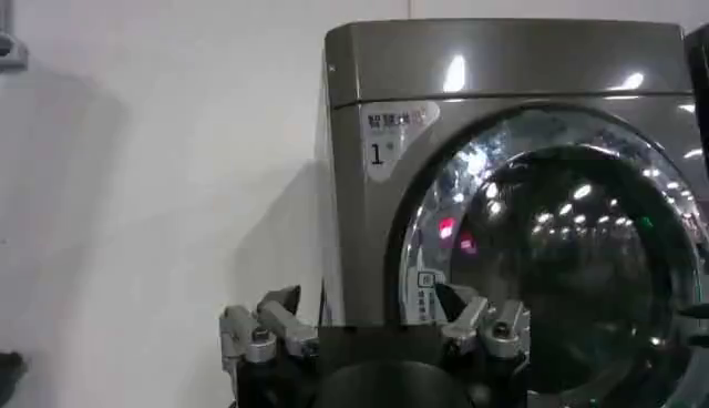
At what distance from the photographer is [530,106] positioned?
531 mm

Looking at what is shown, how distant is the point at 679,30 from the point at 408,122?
45.6 cm

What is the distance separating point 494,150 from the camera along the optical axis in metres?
0.517

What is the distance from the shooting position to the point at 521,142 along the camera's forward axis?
521 mm

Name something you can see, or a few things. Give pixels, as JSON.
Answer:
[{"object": "door", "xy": [576, 255]}]

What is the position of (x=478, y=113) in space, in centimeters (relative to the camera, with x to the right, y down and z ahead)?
(18.2, -13.1, 52.8)

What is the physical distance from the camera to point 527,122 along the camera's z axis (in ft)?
1.712

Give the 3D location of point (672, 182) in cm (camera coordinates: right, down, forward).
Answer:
(47.1, -3.2, 53.3)

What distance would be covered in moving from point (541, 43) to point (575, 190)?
0.234 m

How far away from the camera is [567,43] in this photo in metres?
0.547

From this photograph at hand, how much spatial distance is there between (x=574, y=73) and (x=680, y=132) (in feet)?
0.608

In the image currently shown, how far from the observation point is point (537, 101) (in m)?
0.537

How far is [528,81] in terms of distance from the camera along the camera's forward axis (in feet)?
1.758

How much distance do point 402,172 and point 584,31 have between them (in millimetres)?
359

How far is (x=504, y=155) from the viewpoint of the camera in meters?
0.518
